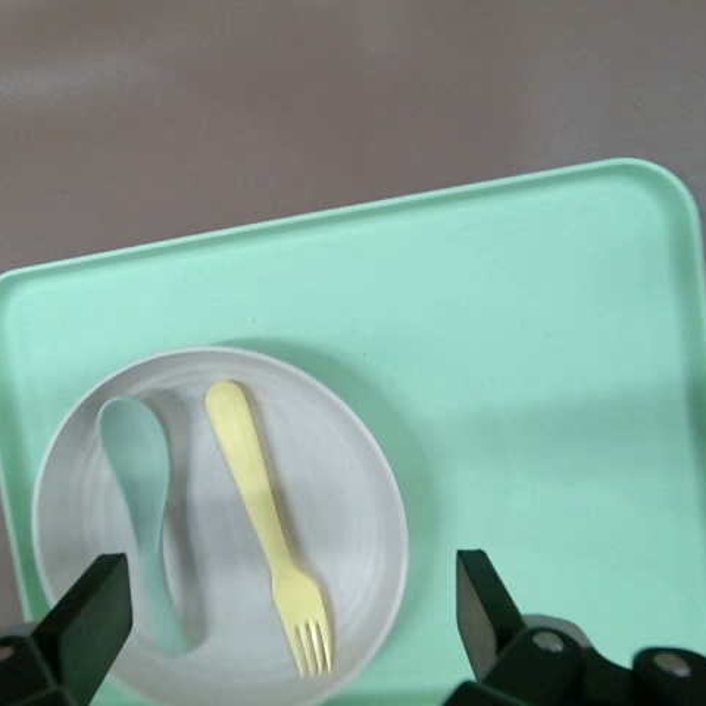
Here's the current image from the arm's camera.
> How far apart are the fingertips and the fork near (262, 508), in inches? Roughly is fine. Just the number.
5
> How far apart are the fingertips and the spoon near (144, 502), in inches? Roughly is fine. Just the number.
6
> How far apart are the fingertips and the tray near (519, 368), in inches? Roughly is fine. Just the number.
7
